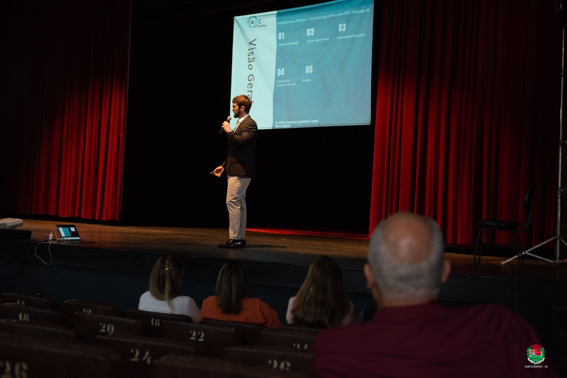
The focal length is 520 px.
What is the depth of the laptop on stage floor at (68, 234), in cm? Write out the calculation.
Edges: (56, 225), (80, 241)
Real size: about 25.1 cm
Size in the image = sqrt((80 - 56)^2 + (241 - 225)^2) = 29 px
Depth = focal length * real size / size in the image = 520 * 25.1 / 29 = 450.1 cm
